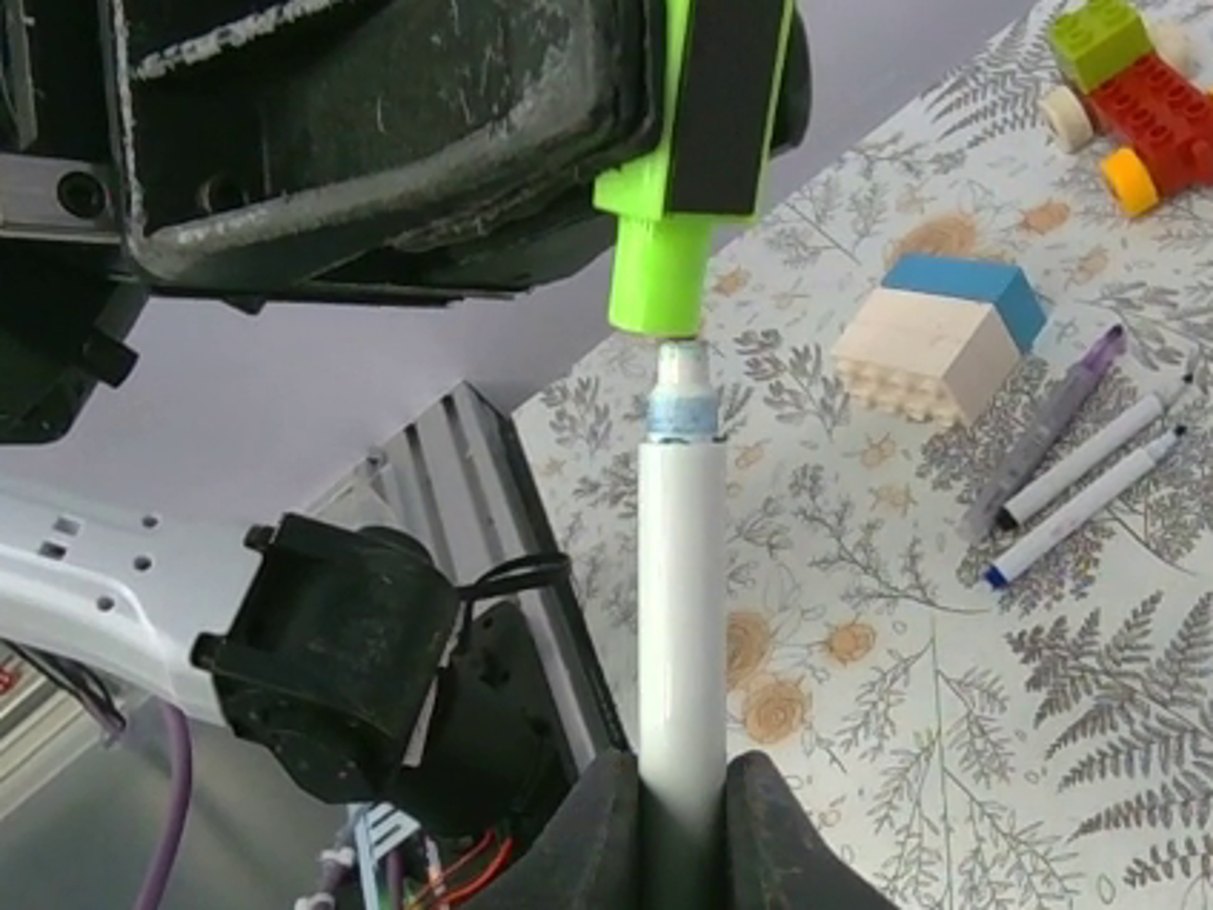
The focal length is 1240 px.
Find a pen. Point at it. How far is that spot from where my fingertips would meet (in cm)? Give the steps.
Where the fingertips would meet: pixel (682, 779), depth ≈ 14.9 cm
Pen: pixel (1059, 410), depth ≈ 47.0 cm
Ahead = object depth − fingertip depth = 47.0 − 14.9 = 32.1 cm
Right of the fingertips ≈ 14.2 cm
Down from the fingertips ≈ -10.0 cm
Straight-line distance = √(ahead² + right² + down²) = √(32.1² + 14.2² + (-10.0)²) = 36.5 cm
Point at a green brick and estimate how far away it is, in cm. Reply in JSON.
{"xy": [1094, 38], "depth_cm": 51.7}
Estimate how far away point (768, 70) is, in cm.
11.1
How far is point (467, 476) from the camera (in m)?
0.690
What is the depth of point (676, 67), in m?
0.107
